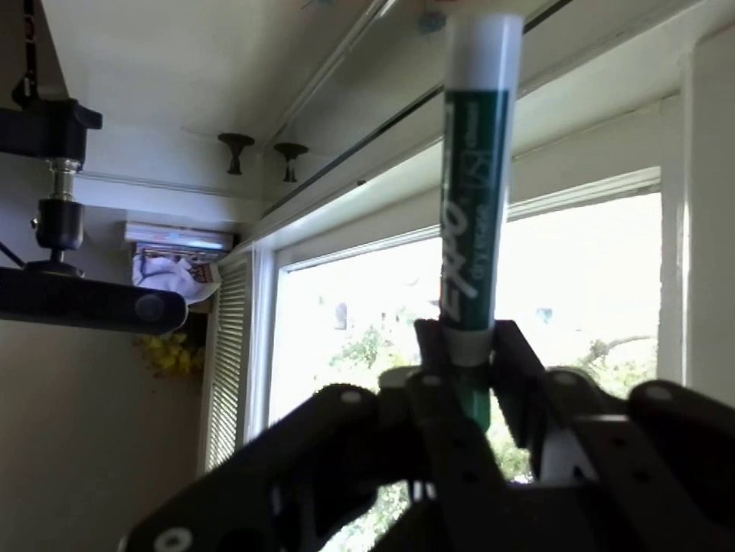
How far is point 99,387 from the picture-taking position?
6.641 ft

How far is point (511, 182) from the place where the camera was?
22.10 inches

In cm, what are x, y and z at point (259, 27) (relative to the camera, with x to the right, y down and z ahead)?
(-16.6, -38.4, 87.1)

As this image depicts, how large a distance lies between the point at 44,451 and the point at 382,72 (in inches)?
70.48

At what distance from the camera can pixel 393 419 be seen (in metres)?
0.121

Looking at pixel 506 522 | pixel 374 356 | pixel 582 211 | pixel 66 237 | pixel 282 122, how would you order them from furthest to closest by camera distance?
1. pixel 282 122
2. pixel 374 356
3. pixel 582 211
4. pixel 66 237
5. pixel 506 522

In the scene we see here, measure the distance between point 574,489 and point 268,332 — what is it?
4.220ft

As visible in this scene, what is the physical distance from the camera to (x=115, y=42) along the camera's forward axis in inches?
37.69

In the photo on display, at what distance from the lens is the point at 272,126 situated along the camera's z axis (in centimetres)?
127.3

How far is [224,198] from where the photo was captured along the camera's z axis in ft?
4.636

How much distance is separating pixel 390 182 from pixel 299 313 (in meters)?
0.648

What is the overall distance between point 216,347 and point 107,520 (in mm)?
806

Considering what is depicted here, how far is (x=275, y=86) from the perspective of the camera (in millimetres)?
1072

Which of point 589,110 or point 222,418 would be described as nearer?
point 589,110

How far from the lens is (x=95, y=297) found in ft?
1.206

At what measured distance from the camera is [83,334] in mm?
2009

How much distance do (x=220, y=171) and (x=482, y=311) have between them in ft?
4.384

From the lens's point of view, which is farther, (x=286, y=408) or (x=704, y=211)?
(x=286, y=408)

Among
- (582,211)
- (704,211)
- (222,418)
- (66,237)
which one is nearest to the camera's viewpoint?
(704,211)

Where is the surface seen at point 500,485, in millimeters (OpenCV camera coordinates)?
(20, 32, 86)

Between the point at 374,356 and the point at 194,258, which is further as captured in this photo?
the point at 194,258

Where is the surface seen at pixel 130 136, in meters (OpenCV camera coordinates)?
(-0.553, -0.326, 1.316)

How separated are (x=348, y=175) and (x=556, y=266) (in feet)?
1.165
